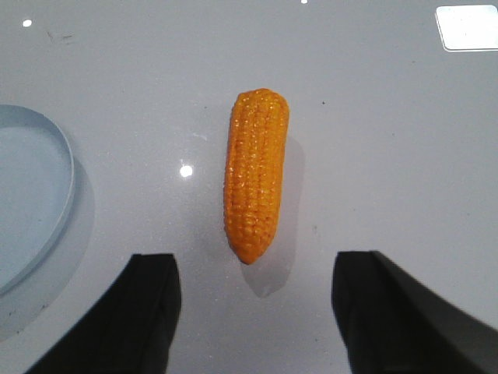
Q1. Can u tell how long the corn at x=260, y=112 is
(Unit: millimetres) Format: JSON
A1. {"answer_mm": 134}

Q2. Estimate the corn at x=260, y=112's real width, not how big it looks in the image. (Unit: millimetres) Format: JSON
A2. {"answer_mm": 41}

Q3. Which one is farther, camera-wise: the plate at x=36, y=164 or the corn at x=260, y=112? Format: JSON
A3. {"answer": "plate"}

